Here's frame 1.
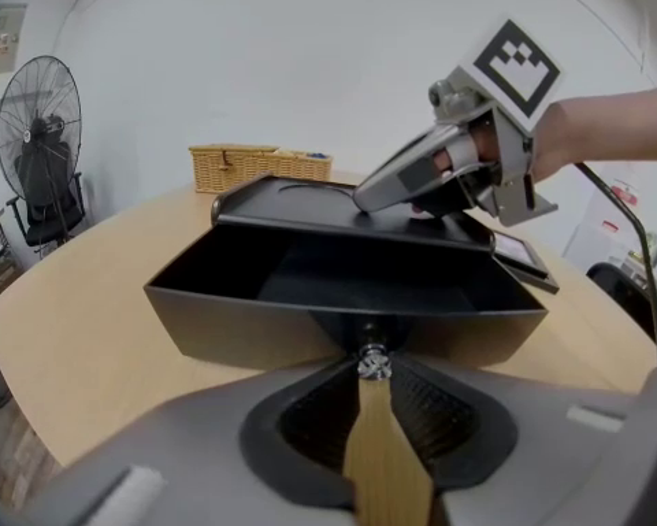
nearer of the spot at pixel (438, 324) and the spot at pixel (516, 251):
The spot at pixel (438, 324).
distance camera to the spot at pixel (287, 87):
71.3 cm.
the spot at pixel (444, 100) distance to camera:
11.8 cm.
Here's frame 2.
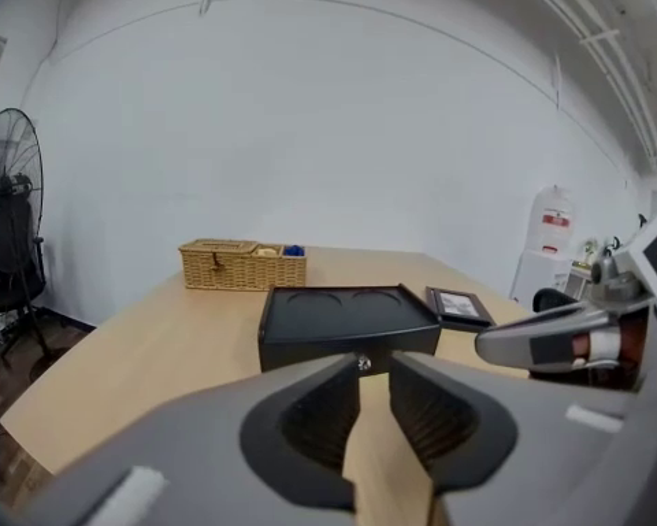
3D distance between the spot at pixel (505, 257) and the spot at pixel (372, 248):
102.4 cm.
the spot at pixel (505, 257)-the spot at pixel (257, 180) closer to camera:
The spot at pixel (257, 180).
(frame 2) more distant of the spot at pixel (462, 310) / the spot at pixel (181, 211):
The spot at pixel (181, 211).
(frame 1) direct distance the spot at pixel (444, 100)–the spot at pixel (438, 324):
16.7 cm.
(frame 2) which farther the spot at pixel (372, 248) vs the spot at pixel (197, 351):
The spot at pixel (372, 248).
